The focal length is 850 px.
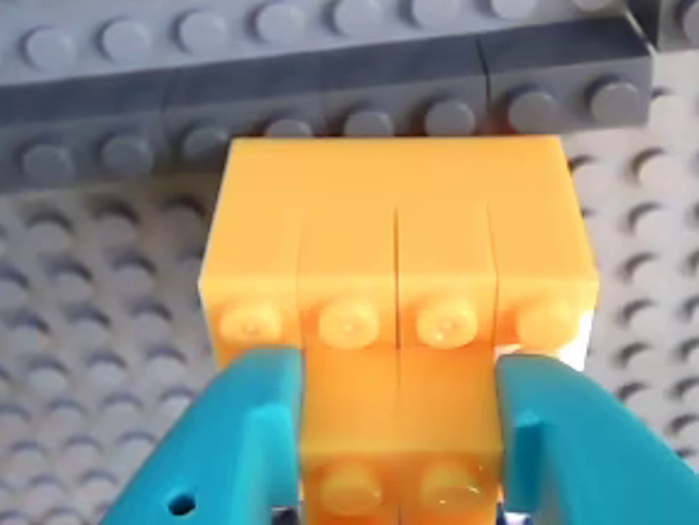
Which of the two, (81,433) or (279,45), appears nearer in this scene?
(279,45)

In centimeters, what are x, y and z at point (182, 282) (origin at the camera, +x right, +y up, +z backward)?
(-2.0, -0.2, -10.2)

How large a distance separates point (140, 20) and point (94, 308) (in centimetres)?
3.9

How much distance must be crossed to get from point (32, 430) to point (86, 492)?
0.013 metres

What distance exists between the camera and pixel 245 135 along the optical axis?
3.08 inches

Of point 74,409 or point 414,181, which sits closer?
point 414,181

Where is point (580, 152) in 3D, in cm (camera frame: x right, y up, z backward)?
(2.5, 1.2, -9.2)

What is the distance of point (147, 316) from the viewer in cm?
10.4

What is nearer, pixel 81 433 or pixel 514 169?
pixel 514 169

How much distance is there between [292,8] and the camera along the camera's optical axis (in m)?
0.079

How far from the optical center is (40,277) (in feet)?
0.333

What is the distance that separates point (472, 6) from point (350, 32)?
1.2 cm

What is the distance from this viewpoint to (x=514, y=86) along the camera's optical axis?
0.252ft

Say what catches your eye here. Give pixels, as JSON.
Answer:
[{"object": "orange-yellow brick", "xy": [397, 299]}]

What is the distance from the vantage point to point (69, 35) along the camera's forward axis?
3.19 inches

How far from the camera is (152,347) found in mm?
110

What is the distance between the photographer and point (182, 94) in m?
0.079
